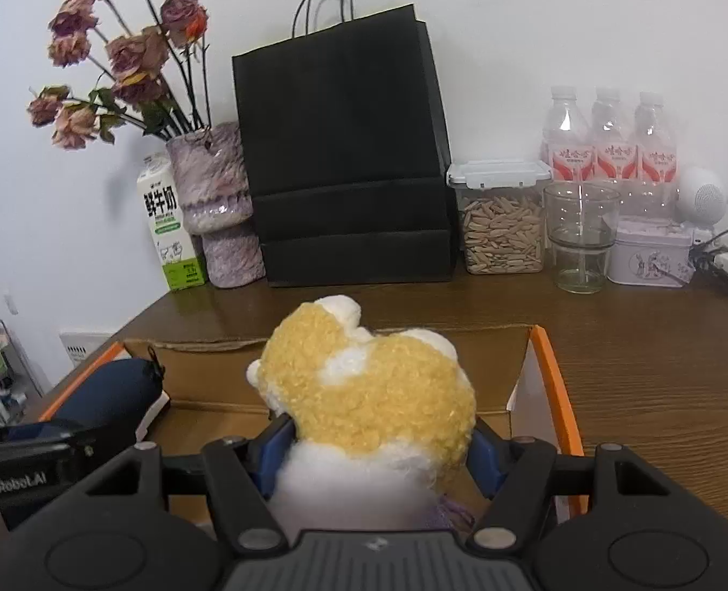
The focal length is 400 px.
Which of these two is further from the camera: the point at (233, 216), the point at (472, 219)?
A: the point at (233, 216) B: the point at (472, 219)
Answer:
A
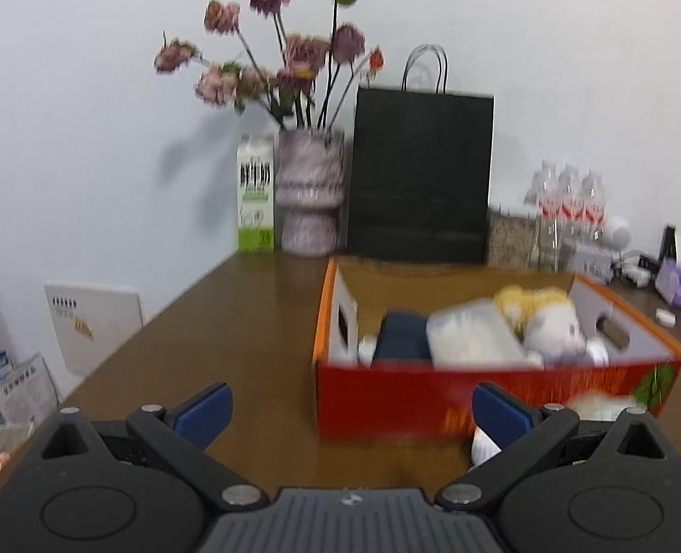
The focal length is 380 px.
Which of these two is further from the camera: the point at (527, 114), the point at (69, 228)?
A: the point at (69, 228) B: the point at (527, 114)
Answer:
A
